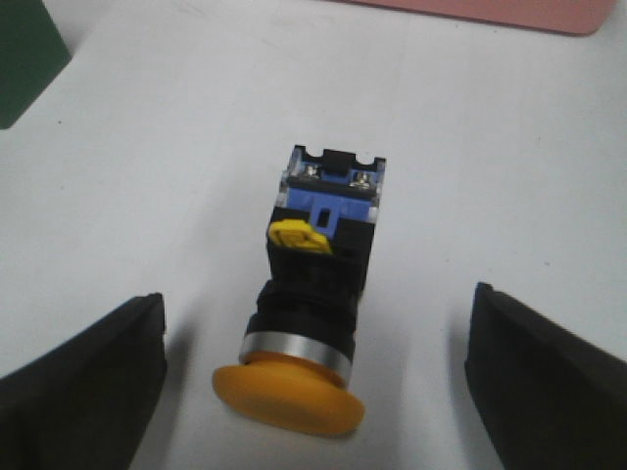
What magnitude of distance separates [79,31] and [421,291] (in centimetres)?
20.8

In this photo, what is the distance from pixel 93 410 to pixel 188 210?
0.107 metres

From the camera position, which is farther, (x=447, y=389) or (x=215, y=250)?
(x=215, y=250)

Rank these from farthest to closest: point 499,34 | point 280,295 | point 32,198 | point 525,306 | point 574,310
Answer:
point 499,34 > point 32,198 > point 574,310 > point 280,295 > point 525,306

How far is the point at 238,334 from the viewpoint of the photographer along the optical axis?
15.3 centimetres

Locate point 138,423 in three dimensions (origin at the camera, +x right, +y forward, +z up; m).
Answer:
(-0.035, 0.097, -0.042)

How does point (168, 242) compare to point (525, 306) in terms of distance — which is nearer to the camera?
point (525, 306)

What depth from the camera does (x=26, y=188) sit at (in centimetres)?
18.7

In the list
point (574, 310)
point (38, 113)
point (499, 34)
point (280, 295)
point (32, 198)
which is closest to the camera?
point (280, 295)

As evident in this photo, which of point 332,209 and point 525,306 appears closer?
point 525,306

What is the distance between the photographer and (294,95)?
213 mm

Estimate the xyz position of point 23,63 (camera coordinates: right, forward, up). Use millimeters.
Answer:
(-121, 201, 62)

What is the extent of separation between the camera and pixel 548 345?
0.081m

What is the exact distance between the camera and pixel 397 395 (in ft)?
0.466

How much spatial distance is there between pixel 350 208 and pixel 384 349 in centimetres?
4.7

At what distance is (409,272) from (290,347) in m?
0.063

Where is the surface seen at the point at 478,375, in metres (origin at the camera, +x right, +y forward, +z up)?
(0.036, 0.106, -0.036)

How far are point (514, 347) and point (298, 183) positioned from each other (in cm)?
7.3

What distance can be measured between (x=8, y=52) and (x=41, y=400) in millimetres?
177

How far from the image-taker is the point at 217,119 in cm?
20.6

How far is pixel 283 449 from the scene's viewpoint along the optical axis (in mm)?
135

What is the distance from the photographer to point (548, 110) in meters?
0.203

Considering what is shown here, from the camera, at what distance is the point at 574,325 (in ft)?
0.497
